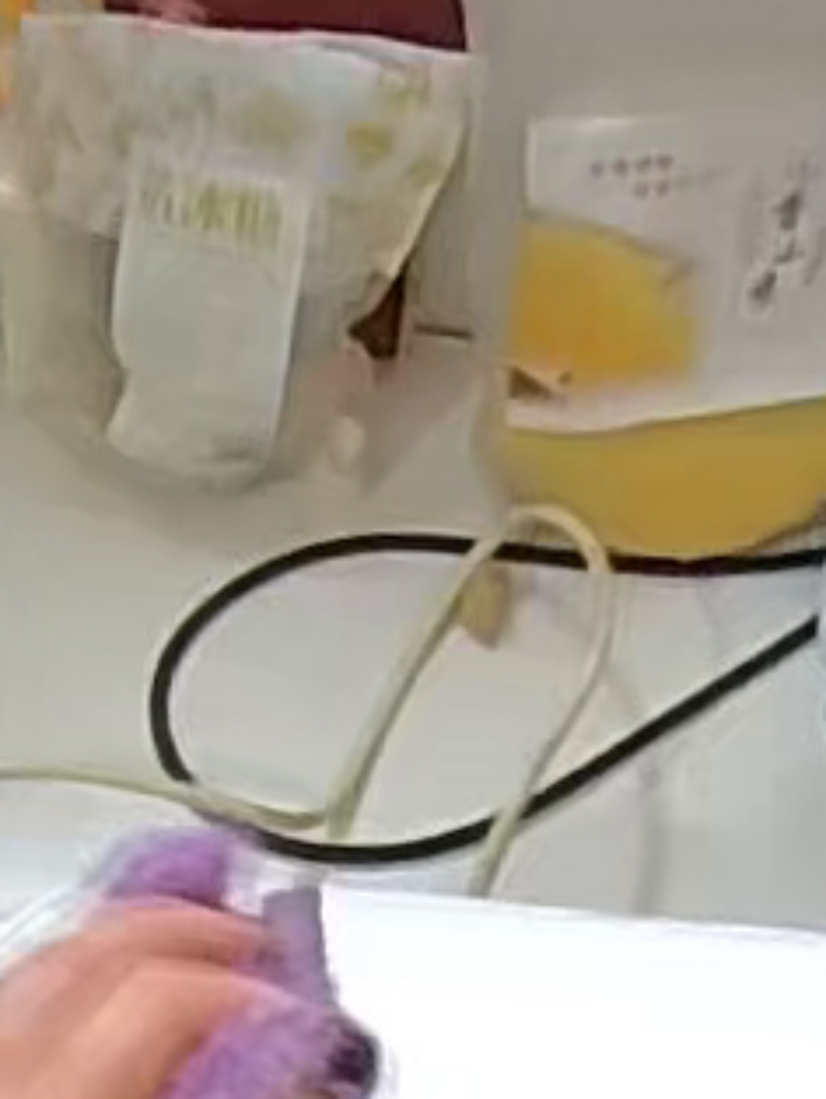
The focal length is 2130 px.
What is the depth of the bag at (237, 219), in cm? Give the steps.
Endpoints: (231, 29), (231, 488)
Actual size ≈ 16.2 cm
Size in pixels = 488 − 29 = 459 px
Distance = focal length × actual size / size in pixels = 2130 × 16.2 / 459 = 75.2 cm
